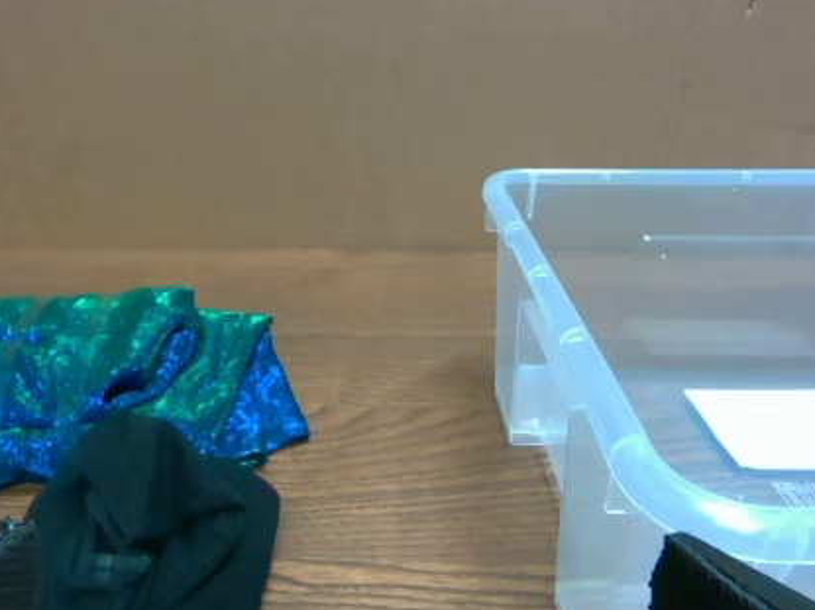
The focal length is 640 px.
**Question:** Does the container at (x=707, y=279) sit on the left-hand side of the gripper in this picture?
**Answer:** nope

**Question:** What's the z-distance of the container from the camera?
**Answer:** approx. 38.7 cm

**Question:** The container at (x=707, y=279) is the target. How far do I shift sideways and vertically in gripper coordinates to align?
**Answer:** 22.2 cm to the right and 6.8 cm down

